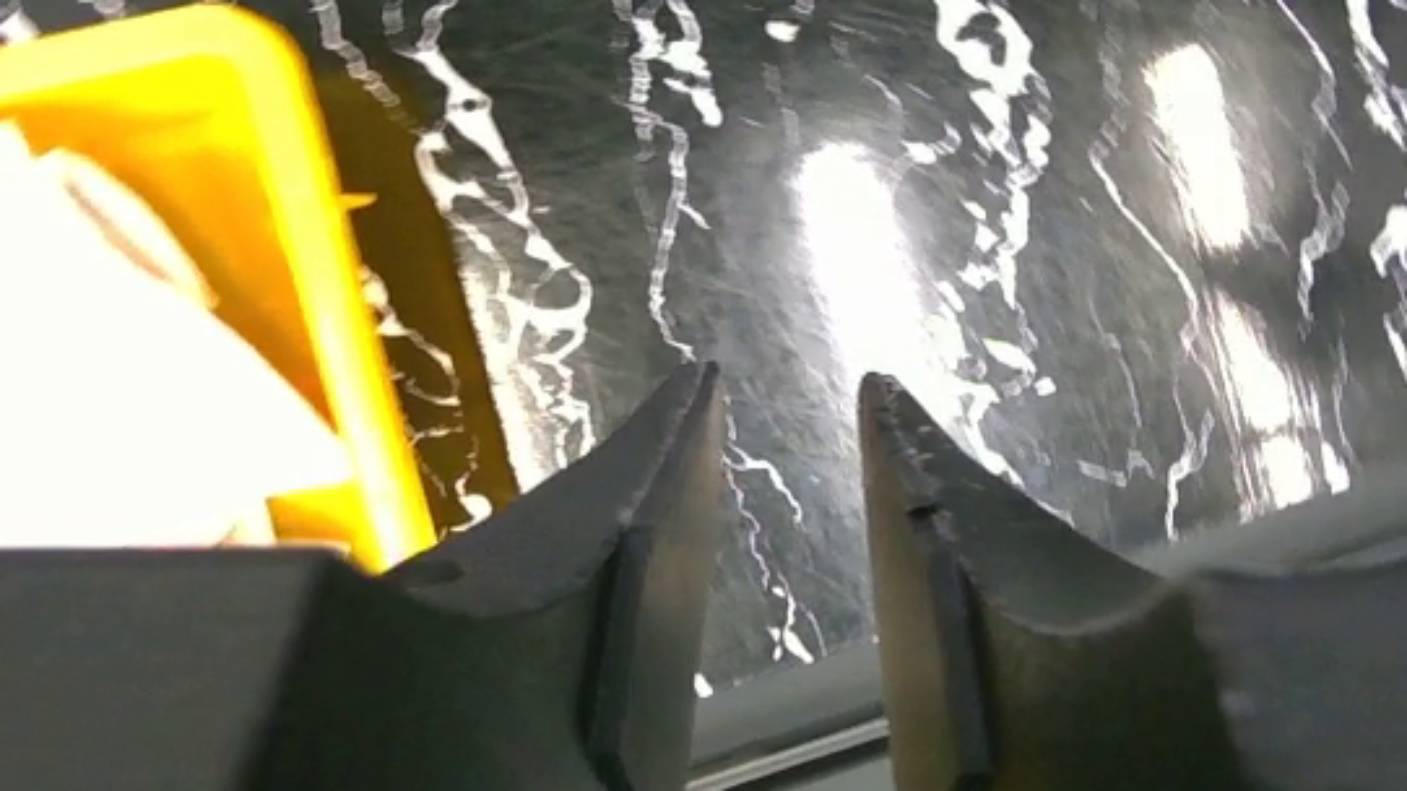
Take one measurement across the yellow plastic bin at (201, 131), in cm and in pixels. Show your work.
Actual size: about 13.0 cm
Opposite edges: (89, 27), (418, 470)
Size in the image = sqrt((418 - 89)^2 + (470 - 27)^2) = 552 px
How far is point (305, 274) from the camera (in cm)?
24.4
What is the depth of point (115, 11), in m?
0.29
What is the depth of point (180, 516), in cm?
26.0
